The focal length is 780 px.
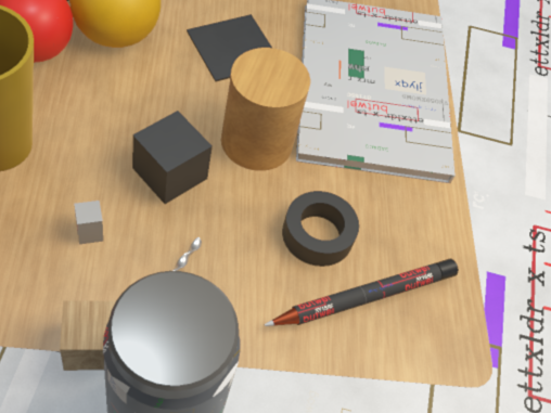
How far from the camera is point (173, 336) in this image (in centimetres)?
38.0

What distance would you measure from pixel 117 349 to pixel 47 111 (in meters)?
0.289

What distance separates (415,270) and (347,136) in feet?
0.411

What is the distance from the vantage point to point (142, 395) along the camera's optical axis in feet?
1.242

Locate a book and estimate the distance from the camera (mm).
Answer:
(375, 91), 650 mm

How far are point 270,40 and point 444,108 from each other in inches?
6.26

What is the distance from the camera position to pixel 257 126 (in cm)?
55.7

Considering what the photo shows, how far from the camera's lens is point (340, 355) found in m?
0.525

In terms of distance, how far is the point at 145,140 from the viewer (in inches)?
21.61

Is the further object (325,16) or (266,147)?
(325,16)

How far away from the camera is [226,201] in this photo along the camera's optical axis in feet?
1.902

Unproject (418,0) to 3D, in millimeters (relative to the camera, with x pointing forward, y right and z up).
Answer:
(740, 133, 192)

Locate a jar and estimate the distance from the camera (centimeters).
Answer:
(169, 365), 37.1 centimeters

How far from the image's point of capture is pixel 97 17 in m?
0.601

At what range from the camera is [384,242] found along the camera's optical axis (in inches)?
22.88

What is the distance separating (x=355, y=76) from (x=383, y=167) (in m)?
0.091

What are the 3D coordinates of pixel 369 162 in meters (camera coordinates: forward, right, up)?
(0.607, 0.072, 0.034)
